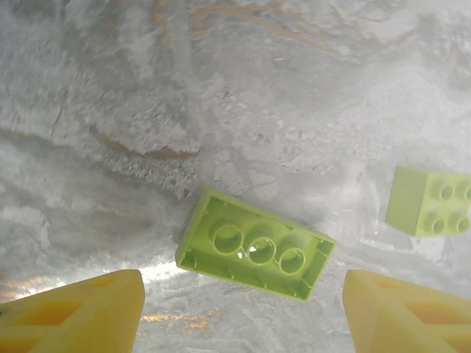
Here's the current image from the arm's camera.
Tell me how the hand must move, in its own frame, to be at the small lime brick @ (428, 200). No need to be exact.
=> 9 cm to the right, then 0 cm up, then 5 cm forward
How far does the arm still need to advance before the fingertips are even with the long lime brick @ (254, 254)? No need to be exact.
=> 3 cm
